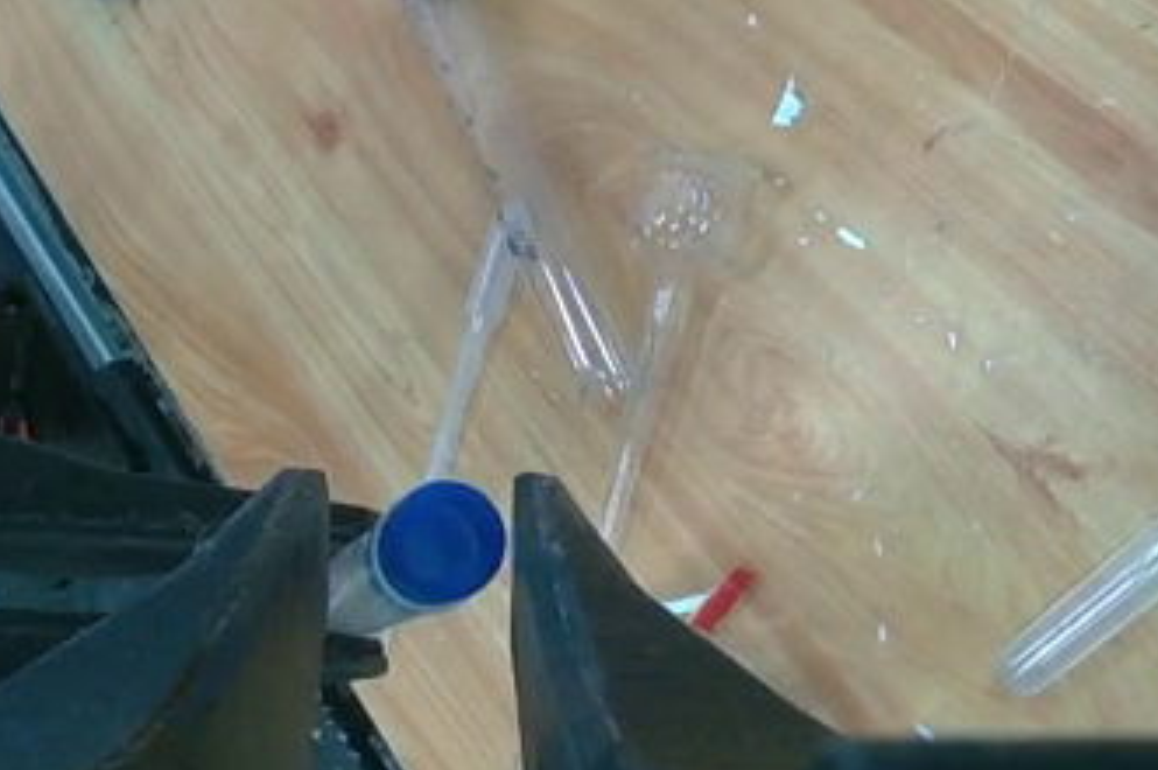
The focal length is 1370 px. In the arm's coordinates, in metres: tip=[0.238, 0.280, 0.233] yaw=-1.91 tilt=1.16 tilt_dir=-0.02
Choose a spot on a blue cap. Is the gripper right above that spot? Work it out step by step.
Blue cap: pixel (442, 540)
Spot straight below the gripper: (992, 548)
Gap right in the picture: about 0.004 m
Gap up in the picture: about -0.004 m
Picture right, in the arm's axes = (cos(yaw), sin(yaw)) = (cos(-1.91), sin(-1.91)) = (-0.333, -0.943)
Picture up, in the arm's axes = (-sin(yaw), cos(yaw)) = (0.943, -0.333)
Move = gap right * picture right + gap up * picture up = 0.004 * (-0.333, -0.943) + (-0.004) * (0.943, -0.333) = (-0.005, -0.002) m
Goal = tip + move = (0.238, 0.280) + (-0.005, -0.002) = (0.233, 0.278) m
Length of the move = sqrt((-0.005)^2 + (-0.002)^2) = 0.005 m
Lined up (within 0.02 m)? 0.005 < 0.02, so yes
